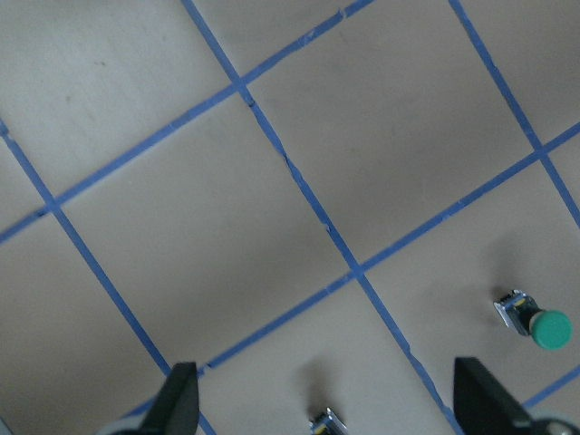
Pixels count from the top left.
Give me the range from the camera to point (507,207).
46.3 cm.
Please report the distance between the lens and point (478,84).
45.1 cm.
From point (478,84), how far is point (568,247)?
20.7 cm.
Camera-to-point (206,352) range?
48.1 cm.
